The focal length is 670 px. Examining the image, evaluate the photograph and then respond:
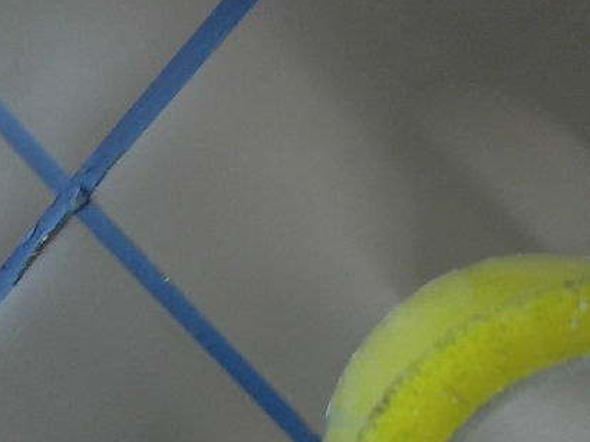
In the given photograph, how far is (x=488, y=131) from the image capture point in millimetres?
232

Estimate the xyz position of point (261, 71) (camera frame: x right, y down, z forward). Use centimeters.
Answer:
(-1.2, -5.5, 24.8)

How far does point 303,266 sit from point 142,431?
0.103 m

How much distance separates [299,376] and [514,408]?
0.271 ft

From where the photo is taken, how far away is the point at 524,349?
115 mm

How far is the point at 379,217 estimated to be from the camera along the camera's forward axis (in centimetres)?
24.5

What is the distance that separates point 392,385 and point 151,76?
17.7cm

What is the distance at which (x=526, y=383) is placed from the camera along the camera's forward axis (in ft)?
0.382

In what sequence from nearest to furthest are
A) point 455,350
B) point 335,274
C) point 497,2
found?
point 455,350
point 497,2
point 335,274

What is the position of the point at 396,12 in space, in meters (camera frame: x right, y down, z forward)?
(0.035, -0.072, 0.234)

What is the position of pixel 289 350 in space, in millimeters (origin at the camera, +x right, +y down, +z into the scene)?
(-2, 51, 261)

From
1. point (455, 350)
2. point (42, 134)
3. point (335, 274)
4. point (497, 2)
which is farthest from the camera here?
point (42, 134)

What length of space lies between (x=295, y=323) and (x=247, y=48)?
0.345 ft

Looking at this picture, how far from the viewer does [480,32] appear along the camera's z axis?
0.229 meters

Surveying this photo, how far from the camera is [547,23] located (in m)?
0.223

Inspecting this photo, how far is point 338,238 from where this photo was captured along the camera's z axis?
250 millimetres

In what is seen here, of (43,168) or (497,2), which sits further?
(43,168)

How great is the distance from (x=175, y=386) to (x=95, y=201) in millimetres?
83

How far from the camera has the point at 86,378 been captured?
285mm

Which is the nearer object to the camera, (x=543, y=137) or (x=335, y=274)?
(x=543, y=137)

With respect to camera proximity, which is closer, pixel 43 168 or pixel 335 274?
pixel 335 274

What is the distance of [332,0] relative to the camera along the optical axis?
239mm

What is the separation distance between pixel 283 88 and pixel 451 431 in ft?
0.522
